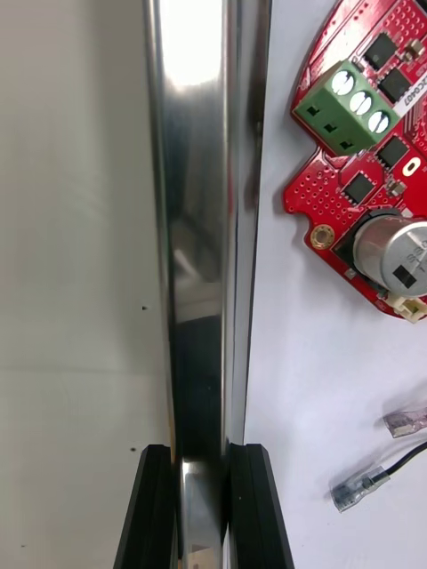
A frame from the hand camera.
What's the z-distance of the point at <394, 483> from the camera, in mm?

160 millimetres.

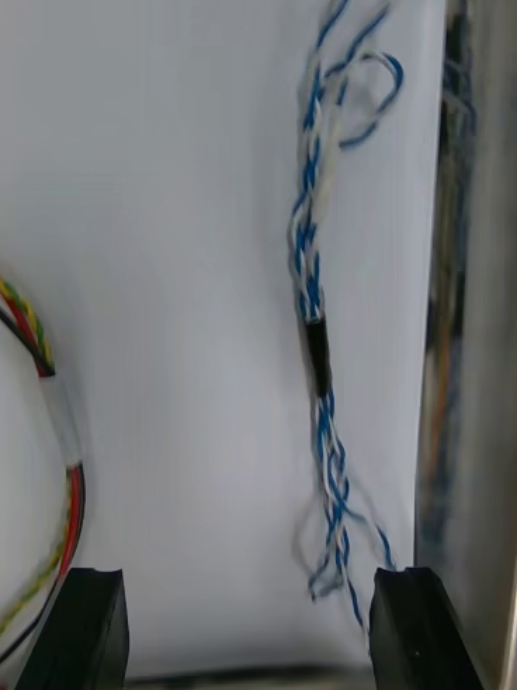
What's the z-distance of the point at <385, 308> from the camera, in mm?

133 millimetres.

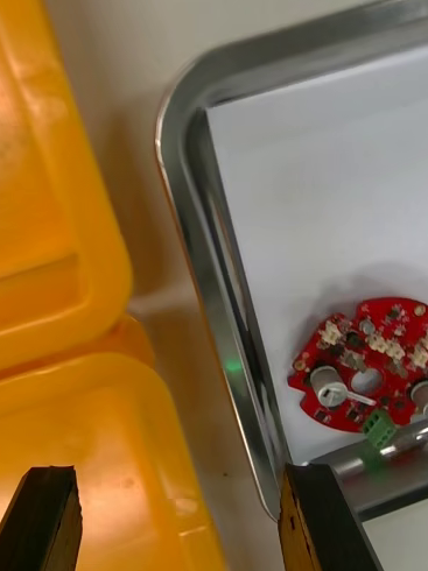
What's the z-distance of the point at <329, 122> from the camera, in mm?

229 millimetres.

